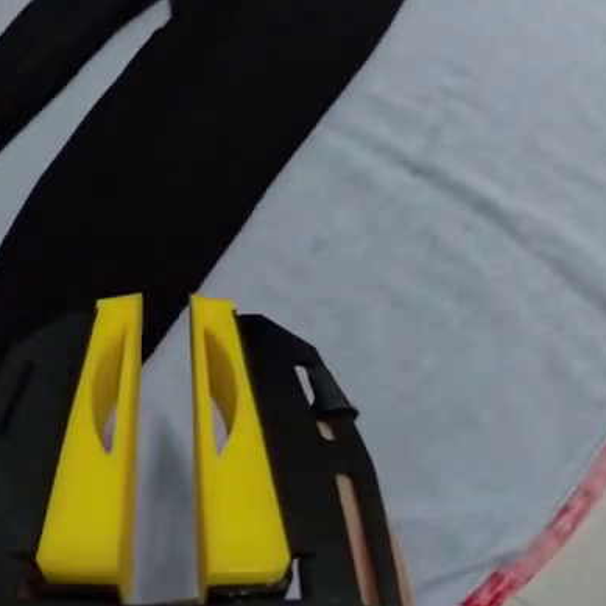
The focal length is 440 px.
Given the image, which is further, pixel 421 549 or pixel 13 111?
pixel 13 111

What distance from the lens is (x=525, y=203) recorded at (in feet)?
0.946

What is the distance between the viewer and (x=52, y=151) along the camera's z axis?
36.7cm

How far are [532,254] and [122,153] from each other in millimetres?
322

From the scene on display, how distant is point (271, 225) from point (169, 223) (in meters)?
0.079

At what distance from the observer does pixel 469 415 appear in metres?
0.263

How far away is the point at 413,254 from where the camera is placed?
0.293 metres

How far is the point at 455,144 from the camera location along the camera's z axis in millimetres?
307

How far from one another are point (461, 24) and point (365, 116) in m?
0.134

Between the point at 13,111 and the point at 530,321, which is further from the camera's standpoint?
the point at 13,111

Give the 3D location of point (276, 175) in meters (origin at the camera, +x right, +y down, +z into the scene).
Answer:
(-0.017, -0.096, 0.323)

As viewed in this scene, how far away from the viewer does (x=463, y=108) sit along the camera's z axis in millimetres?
312

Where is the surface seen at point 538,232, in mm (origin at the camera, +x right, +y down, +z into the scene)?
(162, -47, 282)

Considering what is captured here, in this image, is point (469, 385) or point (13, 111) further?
point (13, 111)

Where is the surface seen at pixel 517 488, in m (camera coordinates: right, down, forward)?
(0.140, 0.109, 0.247)

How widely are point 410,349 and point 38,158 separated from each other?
15.25 inches

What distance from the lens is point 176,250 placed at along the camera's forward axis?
31.4 cm

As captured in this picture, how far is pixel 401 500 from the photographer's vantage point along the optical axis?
10.02 inches

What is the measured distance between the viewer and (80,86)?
1.262 feet

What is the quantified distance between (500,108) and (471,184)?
73mm

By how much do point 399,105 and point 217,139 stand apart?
0.145 meters
